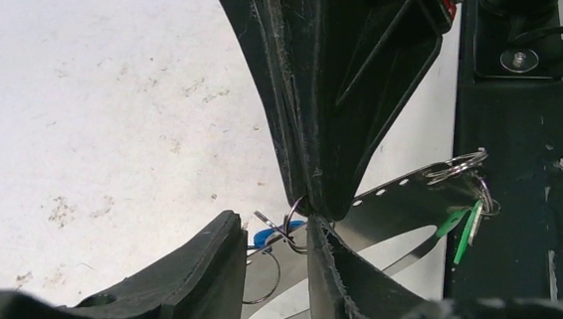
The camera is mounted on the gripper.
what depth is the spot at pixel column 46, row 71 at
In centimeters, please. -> Somewhere near 55.4 cm.
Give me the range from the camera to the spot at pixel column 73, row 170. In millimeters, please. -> 442 mm, roughly.
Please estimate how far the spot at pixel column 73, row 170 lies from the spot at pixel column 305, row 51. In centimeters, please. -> Roughly 38.4 cm in a straight line.
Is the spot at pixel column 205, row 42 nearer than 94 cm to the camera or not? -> Yes.
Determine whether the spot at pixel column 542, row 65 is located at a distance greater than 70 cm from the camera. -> No.
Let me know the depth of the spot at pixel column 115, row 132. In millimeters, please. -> About 457 mm from the camera.
